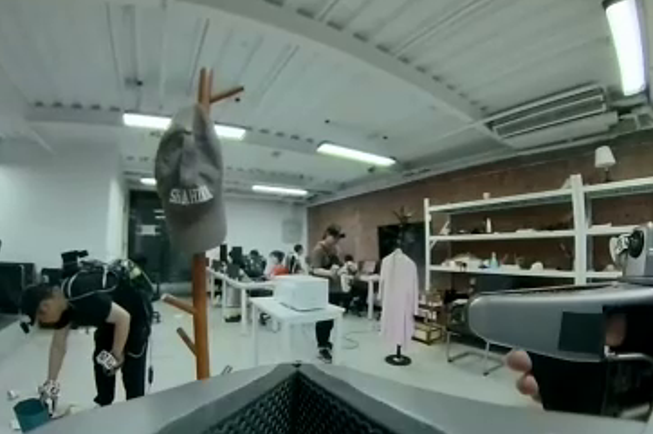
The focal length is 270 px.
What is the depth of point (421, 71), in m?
2.086
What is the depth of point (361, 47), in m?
1.756
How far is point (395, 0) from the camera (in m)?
1.374
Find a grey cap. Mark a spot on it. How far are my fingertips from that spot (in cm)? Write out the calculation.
Where the fingertips would meet: pixel (309, 358), depth ≈ 11.0 cm
Grey cap: pixel (190, 164), depth ≈ 45.4 cm
Ahead = object depth - fingertip depth = 45.4 - 11.0 = 34.4 cm
Right of the fingertips ≈ -18.4 cm
Down from the fingertips ≈ -17.5 cm
Distance = √(ahead² + right² + down²) = √(34.4² + (-18.4)² + (-17.5)²) = 42.8 cm
